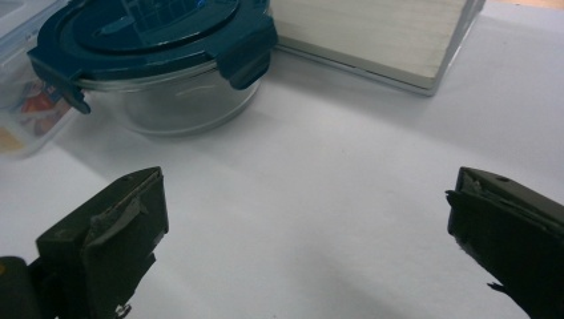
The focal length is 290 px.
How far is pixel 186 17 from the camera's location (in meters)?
0.17

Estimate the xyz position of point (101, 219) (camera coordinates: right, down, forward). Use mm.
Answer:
(-39, 13, 62)

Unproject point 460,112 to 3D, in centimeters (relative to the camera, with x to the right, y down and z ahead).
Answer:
(12.9, -3.4, 20.6)

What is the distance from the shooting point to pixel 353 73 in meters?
0.24

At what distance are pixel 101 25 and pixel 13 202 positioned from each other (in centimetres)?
12.3

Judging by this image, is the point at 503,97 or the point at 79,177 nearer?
the point at 79,177

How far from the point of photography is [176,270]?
0.480 ft

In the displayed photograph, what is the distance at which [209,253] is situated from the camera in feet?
0.49

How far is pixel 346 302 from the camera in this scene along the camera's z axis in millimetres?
132

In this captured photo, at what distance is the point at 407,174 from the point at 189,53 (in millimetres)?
143

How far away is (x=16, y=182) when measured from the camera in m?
0.19

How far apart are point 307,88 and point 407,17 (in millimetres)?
126

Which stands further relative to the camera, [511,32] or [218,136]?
[511,32]

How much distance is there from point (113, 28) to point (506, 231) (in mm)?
212

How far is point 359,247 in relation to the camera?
0.15 meters

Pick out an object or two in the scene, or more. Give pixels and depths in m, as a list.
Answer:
- lid [149,40]: 0.161 m

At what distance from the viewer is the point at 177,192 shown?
0.581 feet

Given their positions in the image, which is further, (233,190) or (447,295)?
(233,190)
